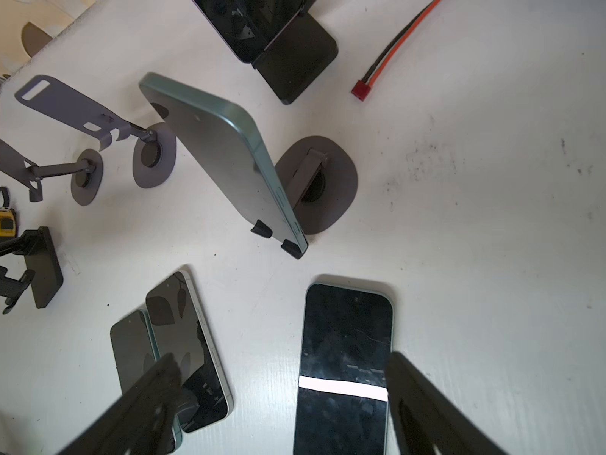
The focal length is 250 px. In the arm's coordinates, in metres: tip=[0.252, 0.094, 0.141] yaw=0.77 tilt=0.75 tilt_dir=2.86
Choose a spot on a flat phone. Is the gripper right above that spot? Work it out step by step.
Flat phone: at (346, 335)
Spot straight below the gripper: (344, 312)
Error right in the image ≈ 0.001 m
Error up in the image ≈ -0.016 m
Image right, in the arm's axes = (cos(yaw), sin(yaw)) = (cos(0.77), sin(0.77)) = (0.718, 0.696)
Image up, in the arm's axes = (-sin(yaw), cos(yaw)) = (-0.696, 0.718)
Move = error right × image right + error up × image up = 0.001 × (0.718, 0.696) + (-0.016) × (-0.696, 0.718) = (0.012, -0.011) m
New position = tip + move = (0.252, 0.094) + (0.012, -0.011) = (0.264, 0.083) m
Distance to move = √(0.012² + (-0.011)²) = 0.016 m
Lined up (within 0.02 m)? 0.016 < 0.02, so yes
